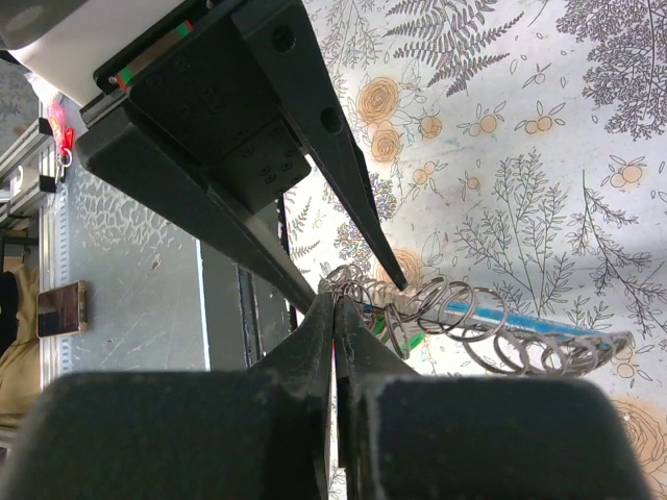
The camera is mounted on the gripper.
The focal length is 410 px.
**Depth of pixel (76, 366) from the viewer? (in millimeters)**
619 mm

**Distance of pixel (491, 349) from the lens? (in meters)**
0.284 m

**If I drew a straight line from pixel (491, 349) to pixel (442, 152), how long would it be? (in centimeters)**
14.8 cm

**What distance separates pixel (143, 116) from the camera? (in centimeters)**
13.6 cm

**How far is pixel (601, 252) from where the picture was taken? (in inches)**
9.7 in

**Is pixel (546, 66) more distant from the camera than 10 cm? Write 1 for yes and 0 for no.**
1

